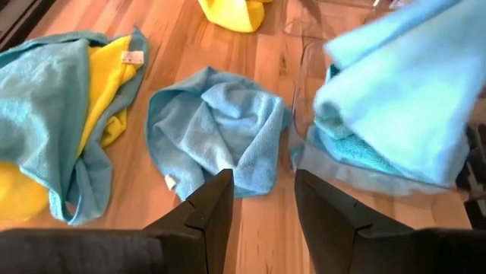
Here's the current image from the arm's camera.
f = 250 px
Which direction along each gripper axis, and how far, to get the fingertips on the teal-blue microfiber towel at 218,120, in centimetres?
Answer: left by 5.0, down by 4.2, forward by 24.9
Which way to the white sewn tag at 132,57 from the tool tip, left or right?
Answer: left
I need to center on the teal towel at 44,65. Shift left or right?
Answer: left
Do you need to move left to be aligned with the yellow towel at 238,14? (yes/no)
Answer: Yes
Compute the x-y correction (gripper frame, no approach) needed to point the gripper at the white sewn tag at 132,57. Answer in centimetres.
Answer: left by 18.7, up by 4.5
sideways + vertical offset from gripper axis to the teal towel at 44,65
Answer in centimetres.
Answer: left by 27.9, up by 3.6
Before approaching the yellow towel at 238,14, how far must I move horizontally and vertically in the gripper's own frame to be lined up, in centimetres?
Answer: left by 2.3, up by 11.5
